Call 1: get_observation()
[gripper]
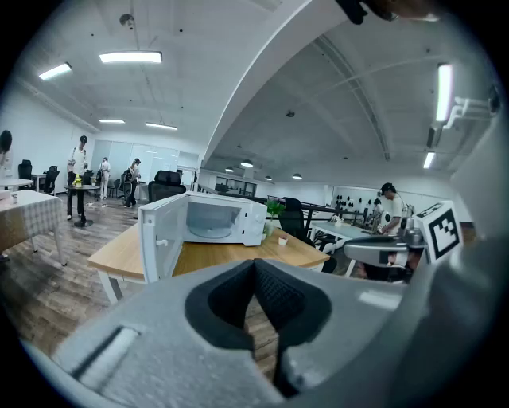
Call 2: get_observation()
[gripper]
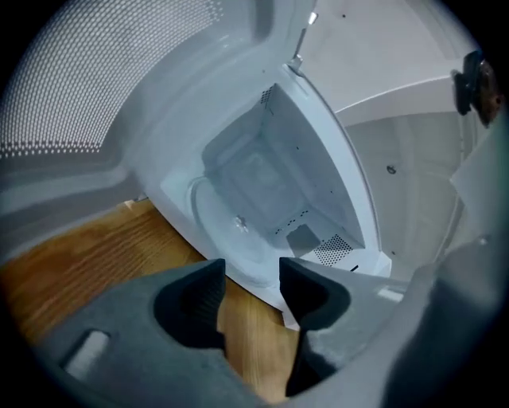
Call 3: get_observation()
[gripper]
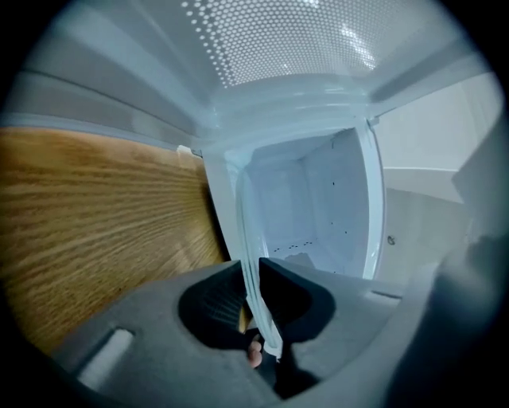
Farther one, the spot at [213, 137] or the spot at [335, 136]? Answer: The spot at [335, 136].
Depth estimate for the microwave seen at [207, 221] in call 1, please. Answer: About 0.798 m.
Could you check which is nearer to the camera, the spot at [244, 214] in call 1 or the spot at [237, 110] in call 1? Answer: The spot at [244, 214] in call 1.
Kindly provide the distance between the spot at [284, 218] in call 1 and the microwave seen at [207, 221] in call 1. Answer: About 0.961 m.
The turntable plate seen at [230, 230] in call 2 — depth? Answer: About 0.200 m.
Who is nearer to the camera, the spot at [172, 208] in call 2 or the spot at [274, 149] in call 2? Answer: The spot at [172, 208] in call 2.
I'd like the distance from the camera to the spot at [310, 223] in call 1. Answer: About 1.950 m.
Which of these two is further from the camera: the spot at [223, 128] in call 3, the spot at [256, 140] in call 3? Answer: The spot at [256, 140] in call 3.
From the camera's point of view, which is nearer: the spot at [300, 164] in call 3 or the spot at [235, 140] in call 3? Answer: The spot at [235, 140] in call 3.
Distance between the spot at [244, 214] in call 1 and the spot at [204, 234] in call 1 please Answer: About 0.236 m.
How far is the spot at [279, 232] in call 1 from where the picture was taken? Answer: About 1.047 m.
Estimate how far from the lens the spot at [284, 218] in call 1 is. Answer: About 1.457 m.
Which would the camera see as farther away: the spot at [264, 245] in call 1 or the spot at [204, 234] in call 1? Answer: The spot at [264, 245] in call 1.
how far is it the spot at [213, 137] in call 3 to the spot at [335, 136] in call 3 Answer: About 0.175 m.
